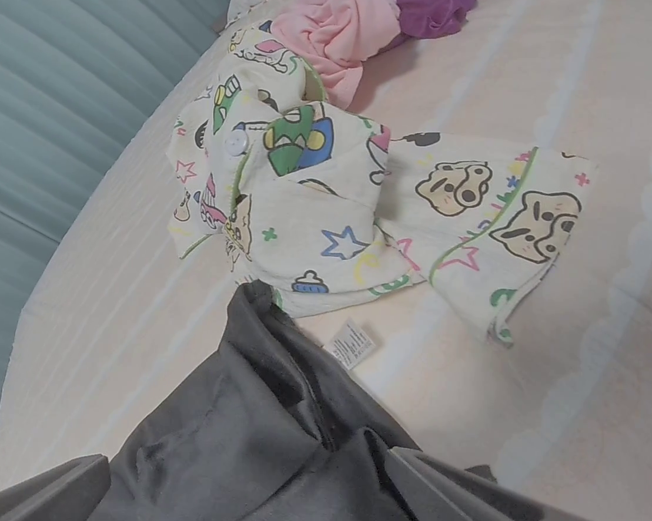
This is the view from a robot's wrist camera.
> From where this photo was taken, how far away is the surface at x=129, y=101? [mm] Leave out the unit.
1174
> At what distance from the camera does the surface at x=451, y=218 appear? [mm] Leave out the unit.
182
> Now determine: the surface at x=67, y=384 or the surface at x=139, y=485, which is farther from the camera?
surface at x=67, y=384
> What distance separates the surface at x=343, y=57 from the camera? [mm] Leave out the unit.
244
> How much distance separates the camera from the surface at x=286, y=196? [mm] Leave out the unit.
163
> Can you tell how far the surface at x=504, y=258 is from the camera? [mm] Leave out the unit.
143
